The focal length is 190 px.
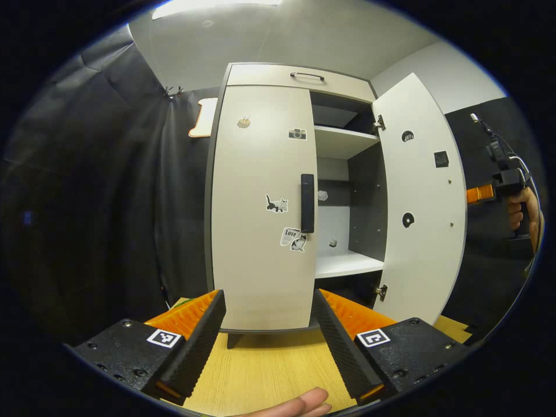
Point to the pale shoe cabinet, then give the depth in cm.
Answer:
(270,75), 44.3 cm

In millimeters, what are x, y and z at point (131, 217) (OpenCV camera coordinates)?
(-614, 40, 599)

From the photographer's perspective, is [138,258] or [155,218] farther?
[155,218]

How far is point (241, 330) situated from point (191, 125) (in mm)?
1055

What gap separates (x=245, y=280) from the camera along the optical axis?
1.369 feet

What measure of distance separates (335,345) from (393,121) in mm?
576

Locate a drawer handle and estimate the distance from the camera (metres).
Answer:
(306, 75), 0.457 metres

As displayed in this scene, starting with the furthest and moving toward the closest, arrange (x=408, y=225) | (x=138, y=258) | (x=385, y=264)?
(x=138, y=258) → (x=385, y=264) → (x=408, y=225)

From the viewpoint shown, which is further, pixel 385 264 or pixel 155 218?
pixel 155 218

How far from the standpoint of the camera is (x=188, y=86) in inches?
32.49

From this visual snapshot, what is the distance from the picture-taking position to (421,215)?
1.114 feet

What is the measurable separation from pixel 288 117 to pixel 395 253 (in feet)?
1.68

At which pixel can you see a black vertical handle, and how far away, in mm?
(307, 203), 400 mm

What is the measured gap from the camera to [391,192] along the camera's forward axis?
46.4 centimetres

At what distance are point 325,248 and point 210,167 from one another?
596 millimetres

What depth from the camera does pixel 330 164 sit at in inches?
29.83

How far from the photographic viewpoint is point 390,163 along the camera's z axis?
1.503 feet

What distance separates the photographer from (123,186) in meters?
0.54

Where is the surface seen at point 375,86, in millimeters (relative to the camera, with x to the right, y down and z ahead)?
(366, -513, 471)

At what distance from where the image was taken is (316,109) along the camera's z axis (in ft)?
1.97
